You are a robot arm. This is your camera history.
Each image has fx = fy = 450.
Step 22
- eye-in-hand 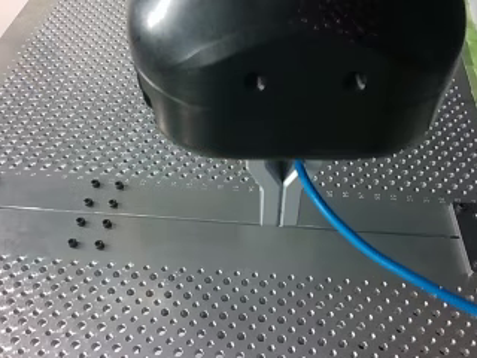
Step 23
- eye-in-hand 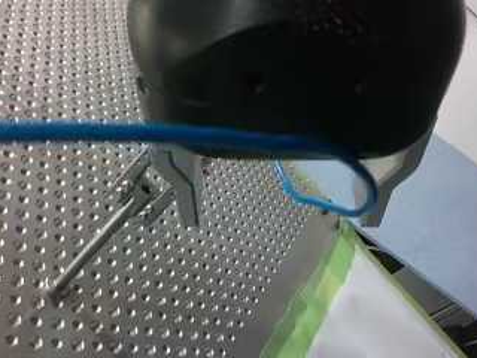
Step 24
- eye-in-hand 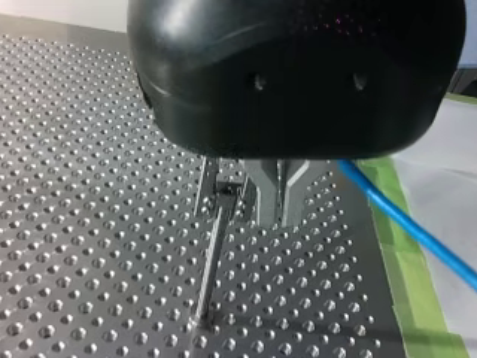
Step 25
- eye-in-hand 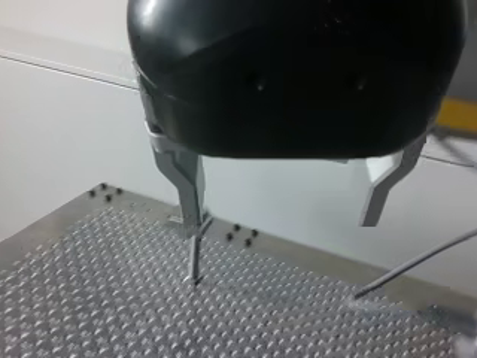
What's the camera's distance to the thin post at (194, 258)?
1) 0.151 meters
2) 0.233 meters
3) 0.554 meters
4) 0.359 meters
3)
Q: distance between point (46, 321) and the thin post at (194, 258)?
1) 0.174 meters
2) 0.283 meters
1)
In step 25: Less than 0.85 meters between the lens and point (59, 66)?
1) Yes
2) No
2)
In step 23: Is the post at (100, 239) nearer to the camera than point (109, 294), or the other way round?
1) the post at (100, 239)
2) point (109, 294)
1)
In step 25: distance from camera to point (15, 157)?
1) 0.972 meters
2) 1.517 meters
2)
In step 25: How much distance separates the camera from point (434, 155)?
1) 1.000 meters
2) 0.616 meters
1)
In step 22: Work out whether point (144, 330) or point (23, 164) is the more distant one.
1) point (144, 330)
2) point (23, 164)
2)
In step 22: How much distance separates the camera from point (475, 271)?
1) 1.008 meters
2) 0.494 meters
2)
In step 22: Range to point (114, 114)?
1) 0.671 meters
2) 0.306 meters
1)
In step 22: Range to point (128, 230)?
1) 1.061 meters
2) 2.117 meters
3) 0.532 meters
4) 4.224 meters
3)
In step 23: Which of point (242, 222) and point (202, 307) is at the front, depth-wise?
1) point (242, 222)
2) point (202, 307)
2)
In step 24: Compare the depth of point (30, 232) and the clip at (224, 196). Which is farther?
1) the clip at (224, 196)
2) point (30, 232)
2)
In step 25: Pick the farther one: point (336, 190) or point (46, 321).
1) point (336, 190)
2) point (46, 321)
1)
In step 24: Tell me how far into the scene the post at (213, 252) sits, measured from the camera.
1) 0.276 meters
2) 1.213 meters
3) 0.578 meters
1)
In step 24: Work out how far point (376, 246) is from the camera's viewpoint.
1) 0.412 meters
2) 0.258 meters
1)
